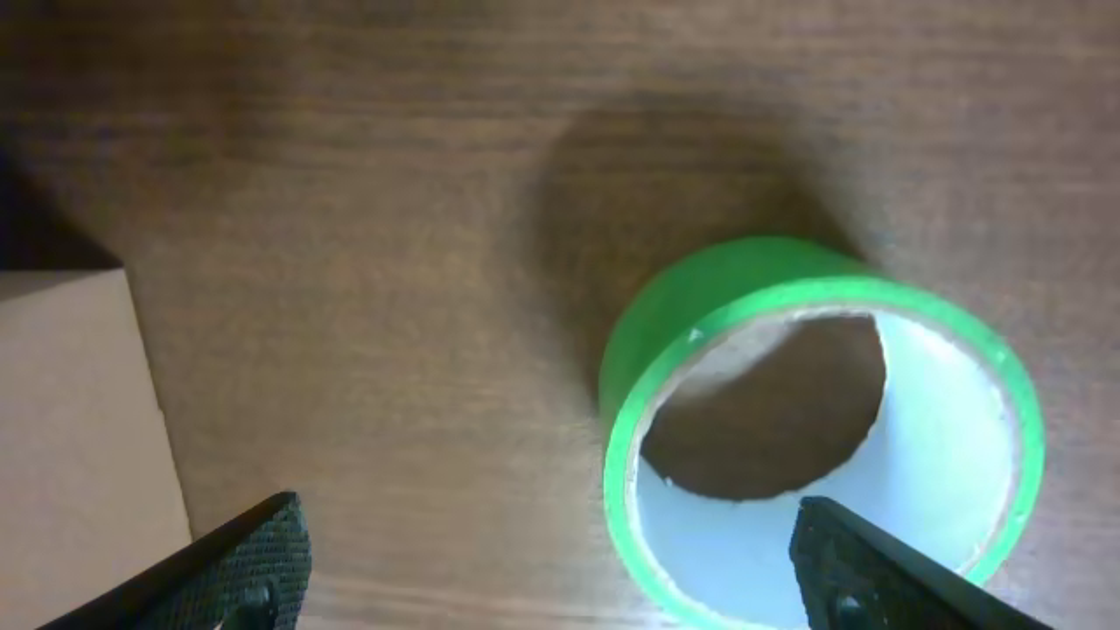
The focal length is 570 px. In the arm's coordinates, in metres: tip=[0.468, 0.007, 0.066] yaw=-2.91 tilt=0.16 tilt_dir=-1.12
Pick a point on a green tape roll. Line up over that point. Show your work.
Green tape roll: pixel (814, 429)
Spot straight below the gripper: (564, 362)
Gap right in the image ≈ 0.074 m
Gap up in the image ≈ -0.020 m
Image right, in the arm's axes = (cos(yaw), sin(yaw)) = (cos(-2.91), sin(-2.91)) = (-0.973, -0.230)
Image up, in the arm's axes = (-sin(yaw), cos(yaw)) = (0.230, -0.973)
Move = gap right × image right + gap up × image up = 0.074 × (-0.973, -0.230) + (-0.020) × (0.230, -0.973) = (-0.077, 0.002) m
Target = tip + move = (0.468, 0.007) + (-0.077, 0.002) = (0.391, 0.009) m
Distance to move = √((-0.077)² + 0.002²) = 0.077 m
Lined up before the move (within 0.02 m)? 0.077 ≥ 0.02, so no
